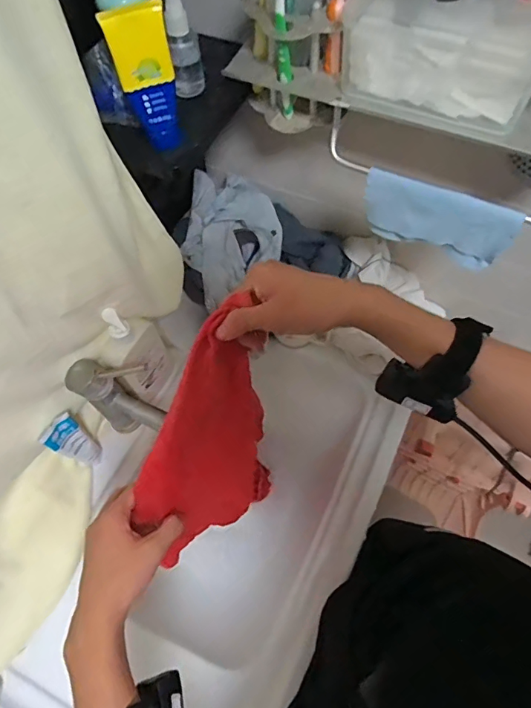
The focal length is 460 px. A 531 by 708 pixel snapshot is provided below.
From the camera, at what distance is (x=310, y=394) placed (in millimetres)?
841

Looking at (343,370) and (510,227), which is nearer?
(510,227)

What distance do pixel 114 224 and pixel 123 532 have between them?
31.9cm

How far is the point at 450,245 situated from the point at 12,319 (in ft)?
1.543

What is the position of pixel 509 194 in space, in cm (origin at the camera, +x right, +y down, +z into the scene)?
(29.6, -19.4, 55.9)

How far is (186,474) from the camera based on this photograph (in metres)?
0.435

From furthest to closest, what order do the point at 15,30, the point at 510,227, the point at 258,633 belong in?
the point at 258,633 → the point at 510,227 → the point at 15,30

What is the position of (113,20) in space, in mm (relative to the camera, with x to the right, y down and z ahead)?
(-126, -277, 390)

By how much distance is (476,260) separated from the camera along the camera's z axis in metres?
0.514

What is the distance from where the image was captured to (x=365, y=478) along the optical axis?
0.685 meters

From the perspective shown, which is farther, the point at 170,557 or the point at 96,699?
the point at 170,557

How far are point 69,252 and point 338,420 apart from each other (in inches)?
21.04

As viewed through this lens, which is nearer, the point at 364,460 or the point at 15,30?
the point at 15,30

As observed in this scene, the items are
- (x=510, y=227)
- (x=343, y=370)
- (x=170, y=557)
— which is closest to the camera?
(x=510, y=227)

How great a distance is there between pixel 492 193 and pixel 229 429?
1.433 feet

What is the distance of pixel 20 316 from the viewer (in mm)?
464

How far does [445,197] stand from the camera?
1.541 ft

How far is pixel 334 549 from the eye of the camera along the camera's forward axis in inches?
25.10

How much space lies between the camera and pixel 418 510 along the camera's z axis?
1.386 metres

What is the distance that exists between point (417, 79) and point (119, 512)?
492 millimetres

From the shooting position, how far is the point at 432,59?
43.1cm

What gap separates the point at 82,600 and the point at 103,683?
0.220 ft

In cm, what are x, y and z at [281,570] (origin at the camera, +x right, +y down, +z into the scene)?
(2.7, 34.7, 72.8)
